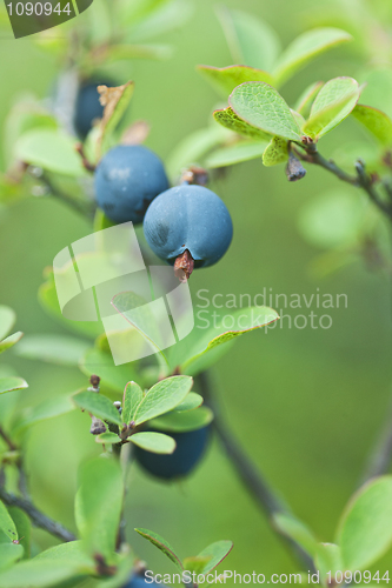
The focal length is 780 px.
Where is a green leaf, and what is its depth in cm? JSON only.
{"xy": [100, 506], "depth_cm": 6.2}
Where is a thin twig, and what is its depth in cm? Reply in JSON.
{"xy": [251, 473], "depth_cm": 9.4}
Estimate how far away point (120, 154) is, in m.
0.078
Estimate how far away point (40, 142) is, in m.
0.084
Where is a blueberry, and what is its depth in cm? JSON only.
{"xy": [188, 225], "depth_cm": 7.0}
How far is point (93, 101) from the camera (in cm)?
9.8
